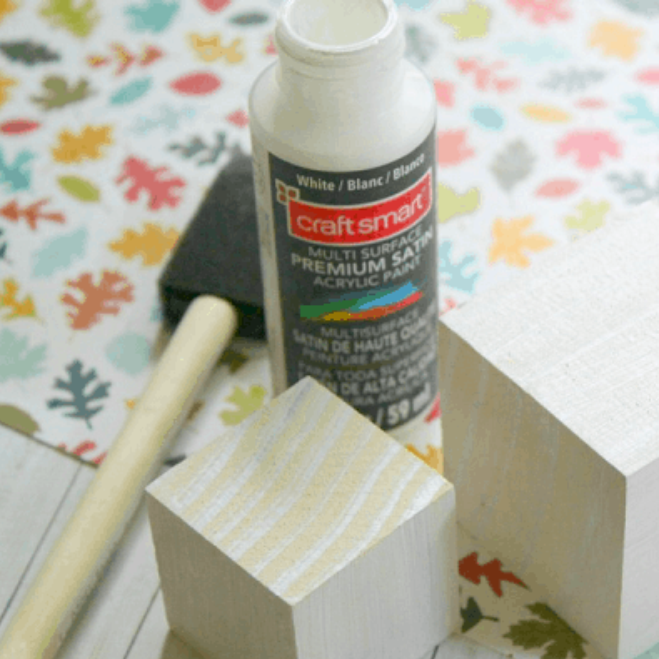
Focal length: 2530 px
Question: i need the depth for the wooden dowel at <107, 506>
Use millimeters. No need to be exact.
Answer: 482

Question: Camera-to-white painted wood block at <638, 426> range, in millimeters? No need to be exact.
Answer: 446

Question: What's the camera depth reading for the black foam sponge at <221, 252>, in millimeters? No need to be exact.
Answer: 528

